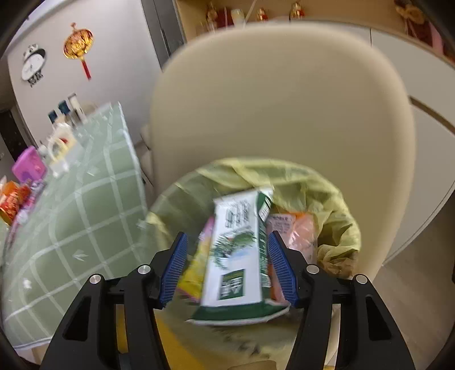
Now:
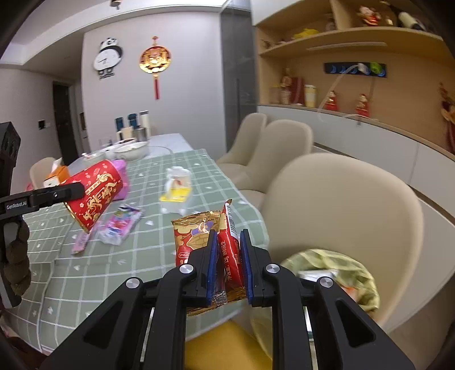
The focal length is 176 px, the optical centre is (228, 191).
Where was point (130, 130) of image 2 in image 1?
[63, 118]
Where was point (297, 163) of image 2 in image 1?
[174, 60]
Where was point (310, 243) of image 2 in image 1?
[218, 155]
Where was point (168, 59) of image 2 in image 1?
[90, 38]
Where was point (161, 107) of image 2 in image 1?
[94, 85]
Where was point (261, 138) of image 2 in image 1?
hidden
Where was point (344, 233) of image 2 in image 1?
[263, 123]
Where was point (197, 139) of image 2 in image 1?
[139, 101]
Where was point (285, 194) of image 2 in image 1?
[165, 101]
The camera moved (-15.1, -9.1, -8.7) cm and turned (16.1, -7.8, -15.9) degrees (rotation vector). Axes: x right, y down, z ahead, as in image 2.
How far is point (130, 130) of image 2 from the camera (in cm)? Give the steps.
Match in image 1: (63, 118)
Lens distortion: too large to triangulate
Depth ~ 104.7 cm
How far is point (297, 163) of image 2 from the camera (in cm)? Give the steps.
Match in image 1: (174, 60)
Lens distortion: too large to triangulate
Depth ~ 35.4 cm
